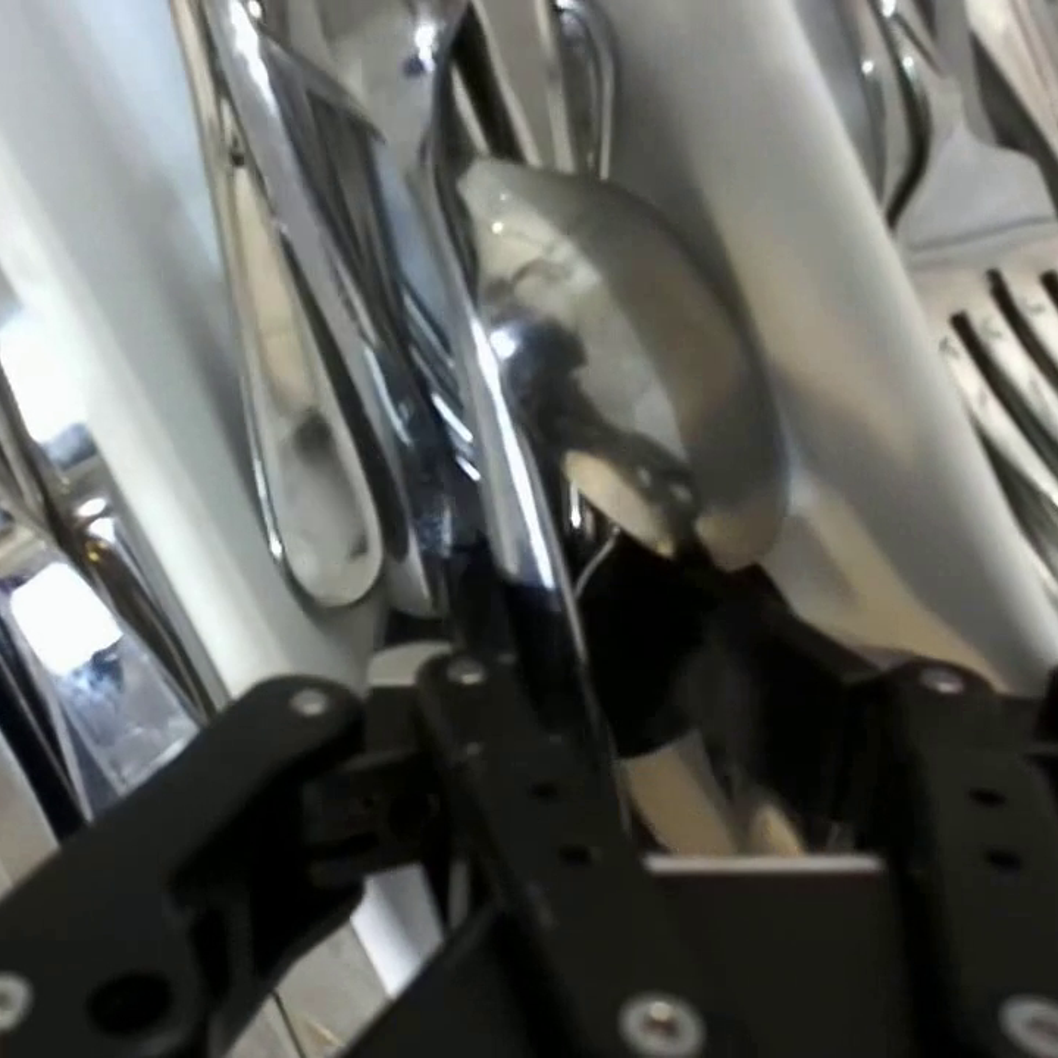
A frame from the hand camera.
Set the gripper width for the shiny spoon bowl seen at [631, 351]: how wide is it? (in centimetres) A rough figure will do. Approx. 3 cm
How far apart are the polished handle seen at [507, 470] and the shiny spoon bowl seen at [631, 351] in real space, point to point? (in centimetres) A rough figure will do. Approx. 2 cm
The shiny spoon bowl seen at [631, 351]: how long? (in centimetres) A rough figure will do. Approx. 6 cm
